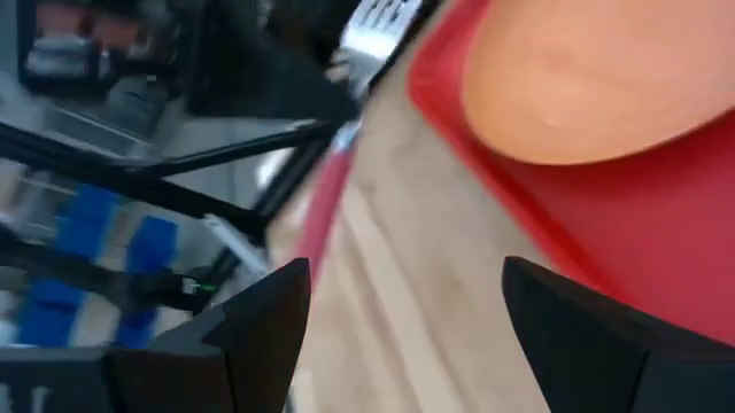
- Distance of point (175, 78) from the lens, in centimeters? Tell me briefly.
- The camera sees point (175, 78) at a depth of 17.4 cm.
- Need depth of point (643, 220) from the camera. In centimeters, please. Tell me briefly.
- From the viewpoint of this photo, point (643, 220) is 24.6 cm away.
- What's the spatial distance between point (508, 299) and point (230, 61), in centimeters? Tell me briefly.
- The 3D distance between point (508, 299) and point (230, 61) comes to 15.8 cm.
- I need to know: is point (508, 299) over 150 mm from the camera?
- No
